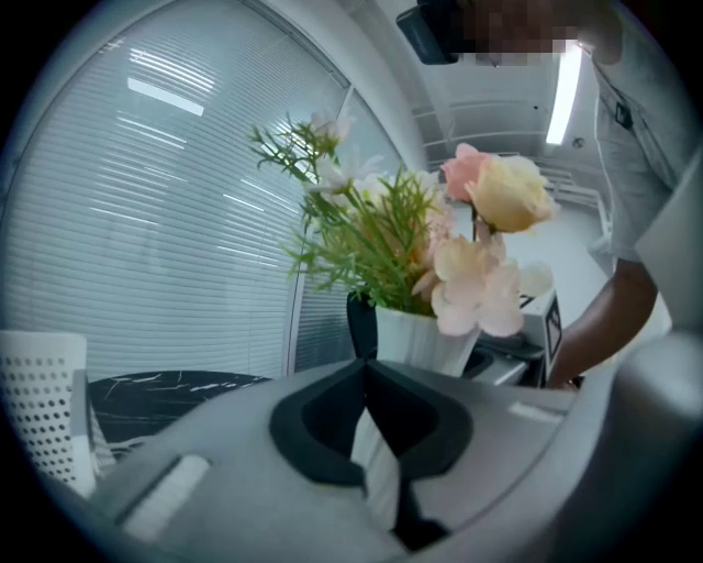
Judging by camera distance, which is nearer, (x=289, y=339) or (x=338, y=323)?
(x=289, y=339)

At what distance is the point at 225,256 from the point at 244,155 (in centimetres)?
35.7

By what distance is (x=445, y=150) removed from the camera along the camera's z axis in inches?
80.40

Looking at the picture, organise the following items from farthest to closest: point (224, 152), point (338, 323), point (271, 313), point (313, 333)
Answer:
1. point (338, 323)
2. point (313, 333)
3. point (271, 313)
4. point (224, 152)

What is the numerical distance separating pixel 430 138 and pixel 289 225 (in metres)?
2.843

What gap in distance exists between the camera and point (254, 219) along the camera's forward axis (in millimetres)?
507

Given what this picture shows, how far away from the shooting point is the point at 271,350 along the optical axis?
1.996 ft

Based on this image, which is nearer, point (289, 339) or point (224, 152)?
point (224, 152)

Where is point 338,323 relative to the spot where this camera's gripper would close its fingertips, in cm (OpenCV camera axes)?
(-10.3, 19.4, 82.1)

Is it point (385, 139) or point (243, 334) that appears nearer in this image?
point (243, 334)

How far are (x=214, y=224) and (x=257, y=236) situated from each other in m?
0.151

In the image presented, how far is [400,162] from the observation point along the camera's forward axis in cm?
143.6

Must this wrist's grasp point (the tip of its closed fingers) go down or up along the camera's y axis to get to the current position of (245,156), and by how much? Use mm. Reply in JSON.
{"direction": "up", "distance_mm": 483}

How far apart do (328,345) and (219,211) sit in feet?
2.591

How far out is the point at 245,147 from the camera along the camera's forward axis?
420 millimetres

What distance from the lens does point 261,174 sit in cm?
49.4

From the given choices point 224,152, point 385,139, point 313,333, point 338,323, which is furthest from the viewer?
point 385,139

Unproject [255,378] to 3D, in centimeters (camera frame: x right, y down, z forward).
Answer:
(-31.1, 30.5, 42.5)

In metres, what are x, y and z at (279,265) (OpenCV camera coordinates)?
(-0.297, -0.060, 0.615)

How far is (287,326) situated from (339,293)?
0.357 metres

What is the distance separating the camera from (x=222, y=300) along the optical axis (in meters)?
0.450

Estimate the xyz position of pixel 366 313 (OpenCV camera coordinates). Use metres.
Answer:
(0.044, 0.133, 0.657)

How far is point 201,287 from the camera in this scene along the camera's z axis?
394 millimetres

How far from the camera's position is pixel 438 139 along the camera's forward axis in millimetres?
1966

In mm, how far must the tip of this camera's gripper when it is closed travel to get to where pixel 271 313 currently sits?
605

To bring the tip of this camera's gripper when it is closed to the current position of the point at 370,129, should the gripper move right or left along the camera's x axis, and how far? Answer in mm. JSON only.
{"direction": "right", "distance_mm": 107}

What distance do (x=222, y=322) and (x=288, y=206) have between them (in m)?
0.496
